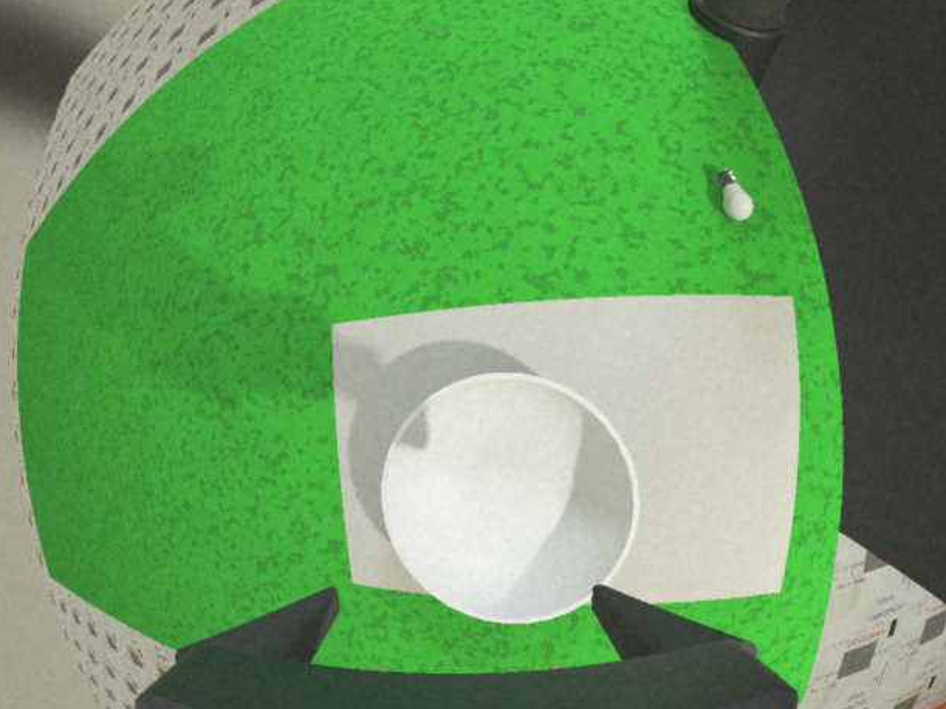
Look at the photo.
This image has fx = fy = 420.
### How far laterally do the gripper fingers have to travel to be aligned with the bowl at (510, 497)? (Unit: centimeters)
right 3.0cm

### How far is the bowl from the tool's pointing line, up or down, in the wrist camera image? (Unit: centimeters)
up 1.1cm

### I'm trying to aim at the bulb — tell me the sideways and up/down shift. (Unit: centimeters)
right 17.0cm, up 20.2cm

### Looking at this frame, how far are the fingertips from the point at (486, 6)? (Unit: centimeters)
44.7cm

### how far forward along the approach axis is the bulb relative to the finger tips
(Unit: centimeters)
6.4cm

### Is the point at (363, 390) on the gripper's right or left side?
left

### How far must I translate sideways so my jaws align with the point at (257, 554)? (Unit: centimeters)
left 19.4cm

